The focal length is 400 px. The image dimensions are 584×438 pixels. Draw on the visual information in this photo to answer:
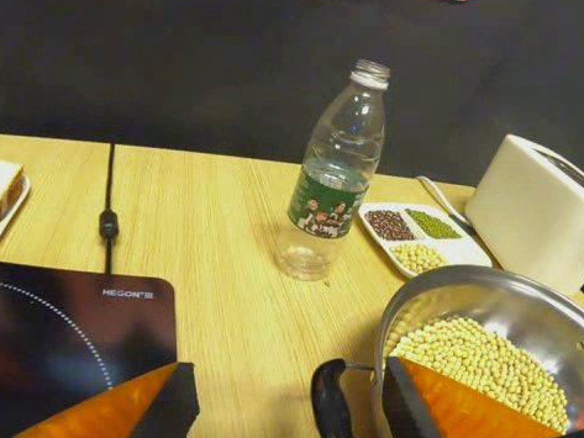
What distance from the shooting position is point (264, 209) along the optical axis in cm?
49.5

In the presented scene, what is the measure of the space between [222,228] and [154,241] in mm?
81

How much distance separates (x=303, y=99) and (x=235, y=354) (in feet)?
1.54

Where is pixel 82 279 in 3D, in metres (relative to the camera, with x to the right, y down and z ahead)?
(-0.153, 0.053, 0.259)

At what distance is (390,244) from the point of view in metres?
0.46

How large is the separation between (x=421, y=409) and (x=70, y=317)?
0.721 ft

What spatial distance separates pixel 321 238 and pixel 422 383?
23.9 centimetres

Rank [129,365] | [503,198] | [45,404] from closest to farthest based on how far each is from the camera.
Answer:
[45,404] < [129,365] < [503,198]

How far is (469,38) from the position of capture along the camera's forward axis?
0.58 meters

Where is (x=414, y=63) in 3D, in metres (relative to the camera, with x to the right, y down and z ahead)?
(0.211, -0.297, 0.602)

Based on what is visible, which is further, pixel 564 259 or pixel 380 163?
pixel 380 163

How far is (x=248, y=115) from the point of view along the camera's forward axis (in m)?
0.61

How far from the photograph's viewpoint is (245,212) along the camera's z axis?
1.555 ft

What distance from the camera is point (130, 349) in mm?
219

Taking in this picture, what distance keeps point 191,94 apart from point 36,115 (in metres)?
0.26

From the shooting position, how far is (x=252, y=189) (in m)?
0.53

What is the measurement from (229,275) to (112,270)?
0.361 ft

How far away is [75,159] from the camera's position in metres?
0.48

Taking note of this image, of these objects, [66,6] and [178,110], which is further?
[178,110]

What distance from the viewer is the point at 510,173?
484 millimetres

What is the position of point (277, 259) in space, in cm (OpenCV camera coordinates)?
(-1.5, 4.7, 39.7)

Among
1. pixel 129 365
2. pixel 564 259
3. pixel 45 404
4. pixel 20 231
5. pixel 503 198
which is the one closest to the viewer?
pixel 45 404

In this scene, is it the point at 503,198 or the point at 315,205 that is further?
the point at 503,198
